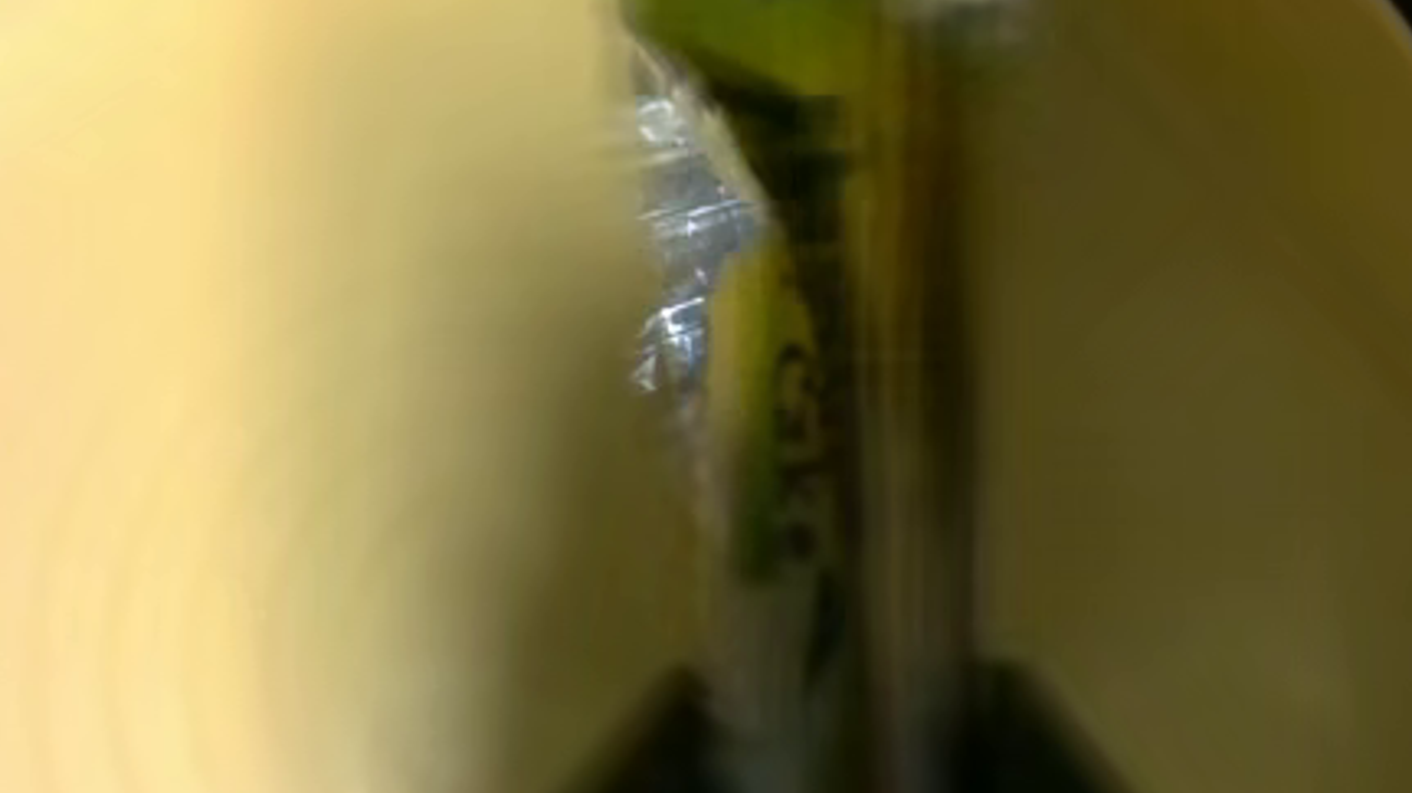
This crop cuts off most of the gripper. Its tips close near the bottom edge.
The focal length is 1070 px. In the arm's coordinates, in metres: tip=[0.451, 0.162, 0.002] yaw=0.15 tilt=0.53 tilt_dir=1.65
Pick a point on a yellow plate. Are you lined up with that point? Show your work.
Yellow plate: at (214, 204)
Going straight down, the gripper lands at: (832, 755)
Error right in the image ≈ -0.056 m
Error up in the image ≈ 0.049 m
Image right, in the arm's axes = (cos(yaw), sin(yaw)) = (cos(0.15), sin(0.15)) = (0.989, 0.149)
Image up, in the arm's axes = (-sin(yaw), cos(yaw)) = (-0.149, 0.989)
Move = error right * image right + error up * image up = -0.056 * (0.989, 0.149) + 0.049 * (-0.149, 0.989) = (-0.063, 0.040) m
Goal = tip + move = (0.451, 0.162) + (-0.063, 0.040) = (0.388, 0.202) m
Distance to move = sqrt((-0.063)^2 + 0.040^2) = 0.075 m
Lined up (within 0.02 m)? 0.075 >= 0.02, so no
